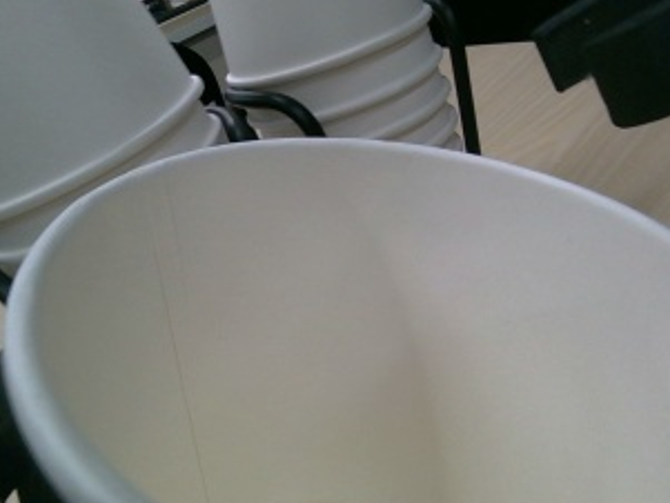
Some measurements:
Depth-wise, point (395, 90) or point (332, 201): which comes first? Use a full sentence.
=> Between point (395, 90) and point (332, 201), the one that comes first in depth is point (332, 201).
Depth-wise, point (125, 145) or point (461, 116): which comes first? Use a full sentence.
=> Between point (125, 145) and point (461, 116), the one that comes first in depth is point (125, 145).
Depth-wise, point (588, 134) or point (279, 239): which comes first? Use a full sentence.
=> Between point (588, 134) and point (279, 239), the one that comes first in depth is point (279, 239).
